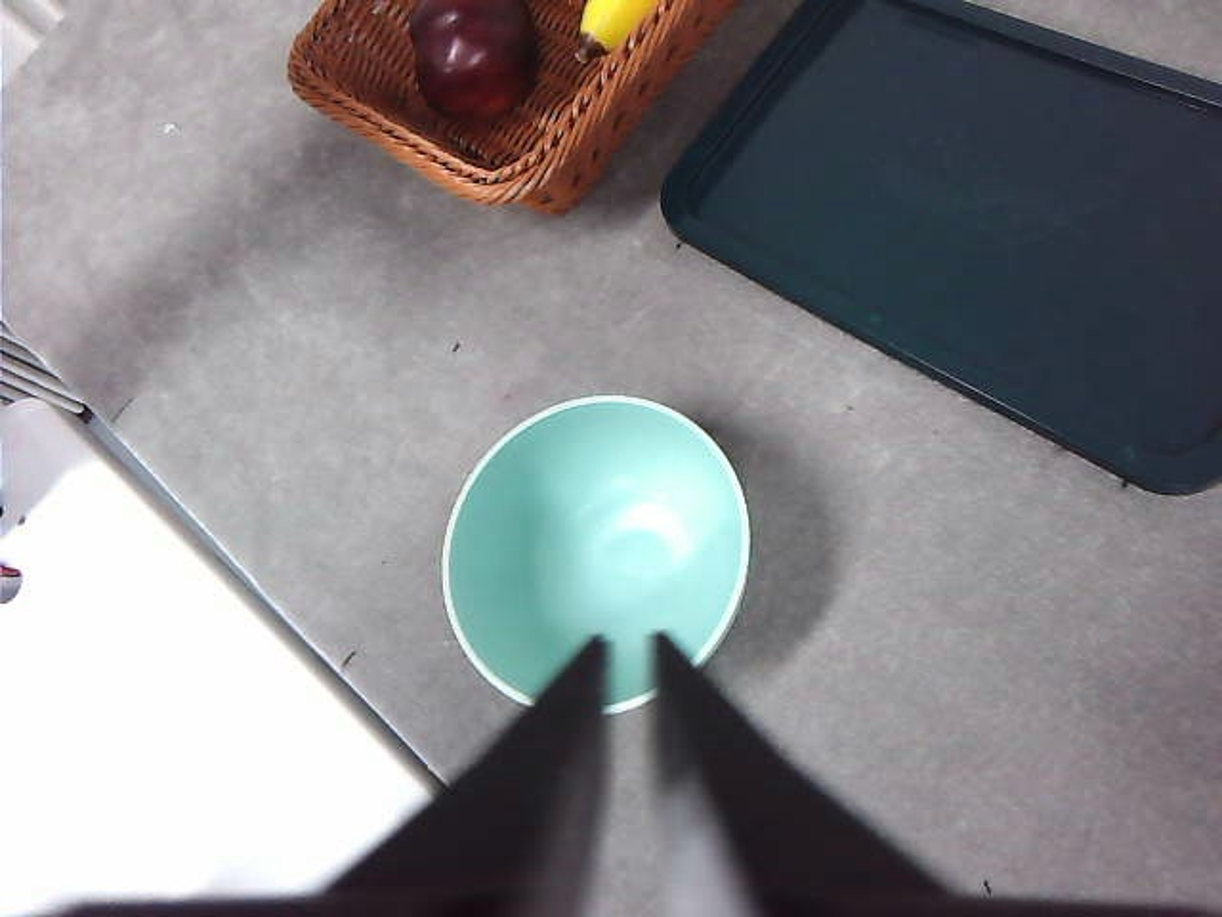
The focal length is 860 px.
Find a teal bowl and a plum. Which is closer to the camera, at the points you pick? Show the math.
Teal bowl: at (596, 545), depth ≈ 36.5 cm
Plum: at (474, 46), depth ≈ 42.3 cm
Comparison: 36.5 < 42.3
Closer to the camera: teal bowl
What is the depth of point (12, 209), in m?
0.587
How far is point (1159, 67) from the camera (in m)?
0.360
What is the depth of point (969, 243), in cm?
36.3
